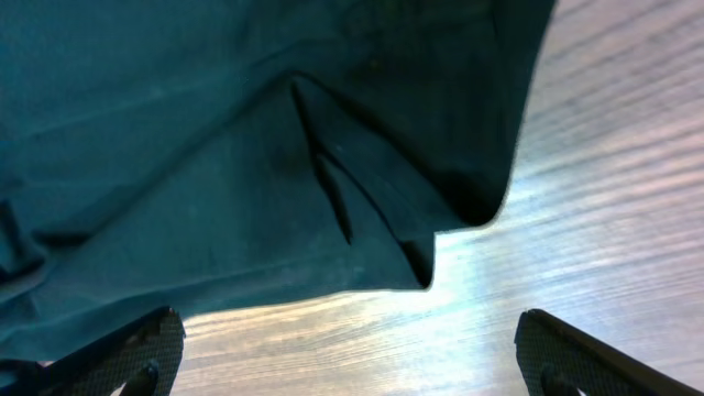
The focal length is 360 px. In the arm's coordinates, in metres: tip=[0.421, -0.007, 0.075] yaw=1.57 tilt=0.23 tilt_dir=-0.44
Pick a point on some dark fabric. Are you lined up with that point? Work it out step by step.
Dark fabric: at (253, 141)
Where the gripper would land: (367, 169)
Gap right in the image ~ -0.050 m
Gap up in the image ~ 0.011 m
Image right, in the arm's axes = (cos(yaw), sin(yaw)) = (cos(1.57), sin(1.57)) = (0.001, 1.000)
Image up, in the arm's axes = (-sin(yaw), cos(yaw)) = (-1.000, 0.001)
Move = gap right * image right + gap up * image up = -0.050 * (0.001, 1.000) + 0.011 * (-1.000, 0.001) = (-0.011, -0.050) m
Goal = tip + move = (0.421, -0.007) + (-0.011, -0.050) = (0.410, -0.057) m
Distance to move = sqrt((-0.011)**2 + (-0.050)**2) = 0.051 m
Lined up (within 0.02 m)? 0.051 >= 0.02, so no
